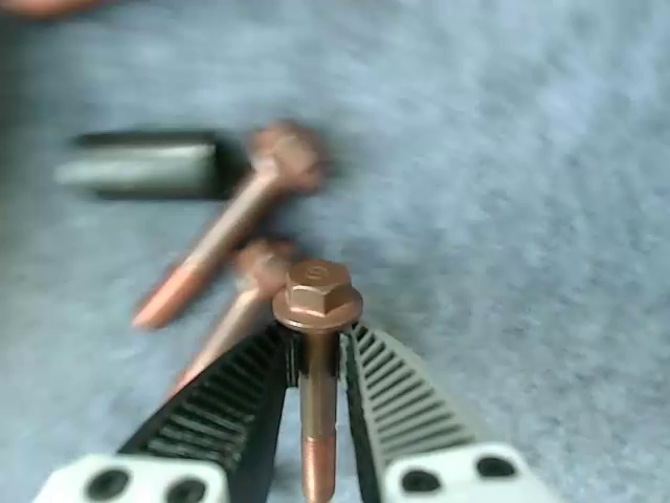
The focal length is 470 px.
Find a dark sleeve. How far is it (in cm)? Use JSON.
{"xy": [147, 165], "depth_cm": 12.1}
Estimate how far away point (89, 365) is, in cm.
15.5
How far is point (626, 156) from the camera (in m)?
0.113
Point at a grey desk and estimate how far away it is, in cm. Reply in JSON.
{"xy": [523, 157], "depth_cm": 11.6}
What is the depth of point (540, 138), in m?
0.114
